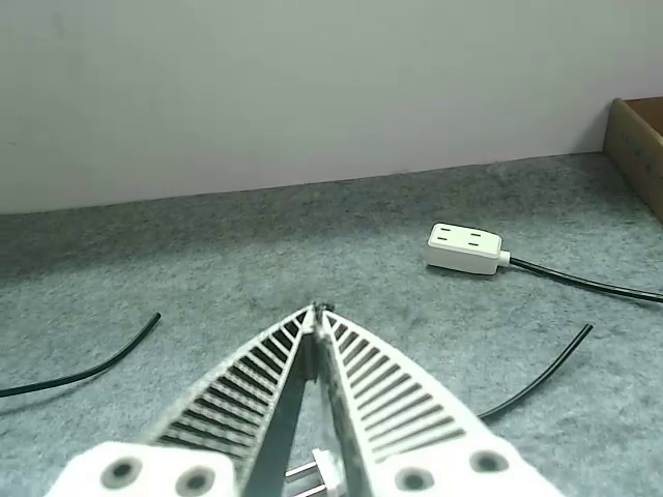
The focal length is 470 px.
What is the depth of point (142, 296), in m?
0.359
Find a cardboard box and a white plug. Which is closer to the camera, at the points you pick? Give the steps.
Cardboard box: pixel (634, 134), depth ≈ 38.5 cm
White plug: pixel (454, 247), depth ≈ 32.5 cm
Depths: 32.5 < 38.5
Closer to the camera: white plug
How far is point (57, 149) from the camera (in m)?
0.461
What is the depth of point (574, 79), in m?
0.413
